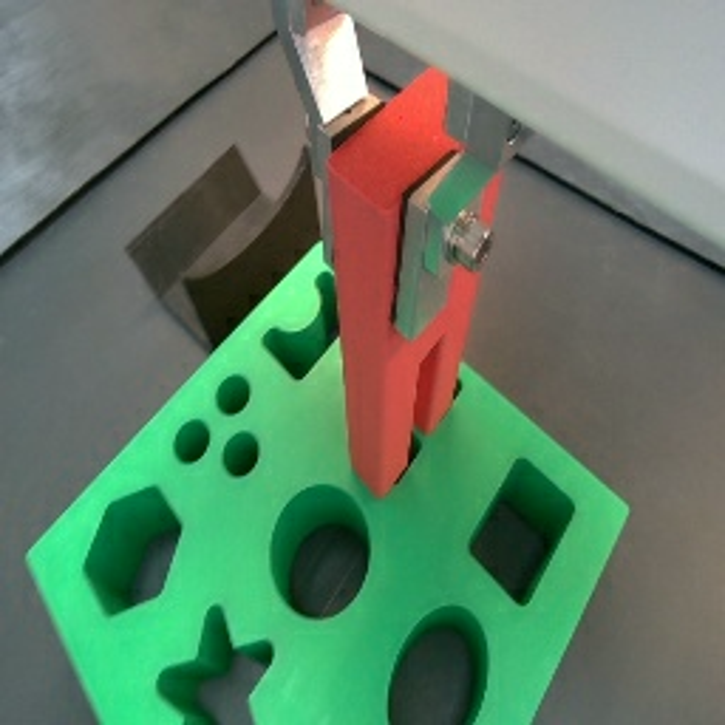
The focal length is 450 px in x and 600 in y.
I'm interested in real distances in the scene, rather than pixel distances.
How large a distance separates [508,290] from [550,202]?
0.291 ft

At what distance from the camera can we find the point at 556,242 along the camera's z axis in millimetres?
370

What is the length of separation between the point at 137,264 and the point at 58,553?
0.18 meters

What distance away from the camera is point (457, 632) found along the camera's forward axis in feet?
0.81

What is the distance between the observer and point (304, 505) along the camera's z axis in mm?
253

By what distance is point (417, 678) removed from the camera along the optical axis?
0.795 ft

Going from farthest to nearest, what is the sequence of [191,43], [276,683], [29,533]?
[191,43], [29,533], [276,683]

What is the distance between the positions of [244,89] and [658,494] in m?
0.48

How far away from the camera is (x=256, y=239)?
317 mm

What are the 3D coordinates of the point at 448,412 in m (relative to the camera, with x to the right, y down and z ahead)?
(0.055, 0.020, 0.256)

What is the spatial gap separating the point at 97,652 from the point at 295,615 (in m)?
0.10

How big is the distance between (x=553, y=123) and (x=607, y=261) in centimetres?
33.7

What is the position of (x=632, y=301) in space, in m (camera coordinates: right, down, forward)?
(0.216, -0.037, 0.340)

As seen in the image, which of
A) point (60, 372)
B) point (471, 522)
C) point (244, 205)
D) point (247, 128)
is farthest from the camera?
point (247, 128)

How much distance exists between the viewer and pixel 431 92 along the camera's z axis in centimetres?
13.2

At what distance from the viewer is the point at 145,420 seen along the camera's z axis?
32.6cm

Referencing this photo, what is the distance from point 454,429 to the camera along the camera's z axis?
0.828 ft

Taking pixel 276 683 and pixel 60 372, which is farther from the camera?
pixel 60 372

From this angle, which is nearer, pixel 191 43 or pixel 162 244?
pixel 162 244

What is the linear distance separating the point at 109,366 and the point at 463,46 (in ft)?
1.15

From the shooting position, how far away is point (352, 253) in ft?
0.43

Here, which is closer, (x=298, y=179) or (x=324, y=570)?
(x=324, y=570)

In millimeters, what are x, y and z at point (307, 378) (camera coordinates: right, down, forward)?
(-29, 6, 274)
